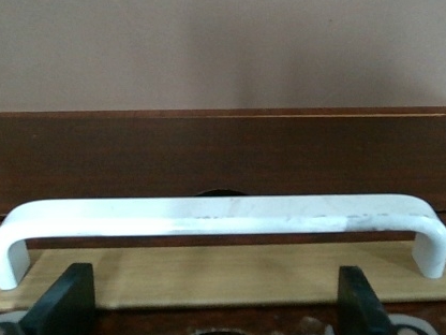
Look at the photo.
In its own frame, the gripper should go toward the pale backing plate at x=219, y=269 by 0.001m to the right and 0.007m up.
